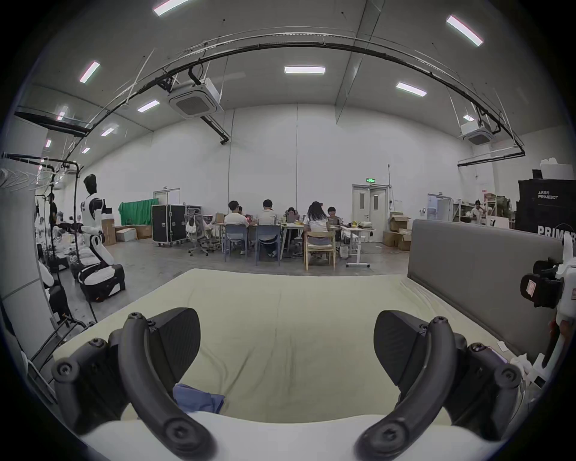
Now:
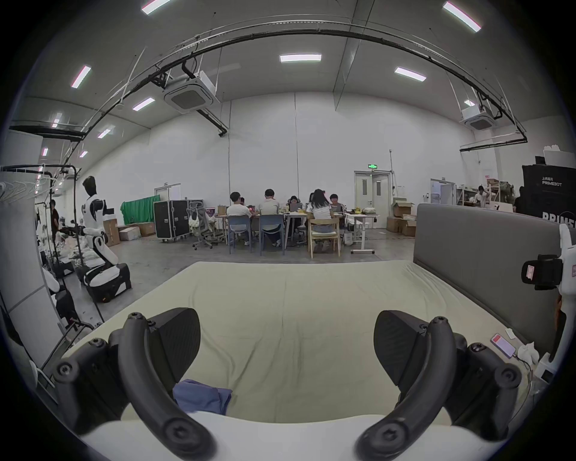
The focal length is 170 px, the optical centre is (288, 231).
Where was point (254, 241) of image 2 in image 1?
[250, 250]
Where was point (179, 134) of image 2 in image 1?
[181, 139]
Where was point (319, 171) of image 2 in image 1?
[318, 184]
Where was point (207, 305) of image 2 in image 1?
[203, 310]
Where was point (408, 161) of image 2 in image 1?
[405, 176]
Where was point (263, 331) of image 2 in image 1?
[257, 340]
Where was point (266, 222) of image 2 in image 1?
[263, 232]
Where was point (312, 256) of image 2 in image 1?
[307, 268]
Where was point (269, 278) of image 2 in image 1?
[264, 288]
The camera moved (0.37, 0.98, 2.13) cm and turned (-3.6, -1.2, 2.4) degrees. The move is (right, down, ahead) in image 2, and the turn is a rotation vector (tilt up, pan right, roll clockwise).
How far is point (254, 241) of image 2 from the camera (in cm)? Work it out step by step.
Same point in image 1: (250, 250)
Lens distortion: small
Without the rotation = (250, 250) rotated by (3.6, 1.2, -2.4) degrees = (255, 241)
Parallax in x = 255 - 254 = 1 px, too small to triangulate
Depth: about 418.9 cm
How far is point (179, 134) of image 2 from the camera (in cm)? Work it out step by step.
Same point in image 1: (181, 139)
Lens distortion: too large to triangulate
Depth: about 580.8 cm
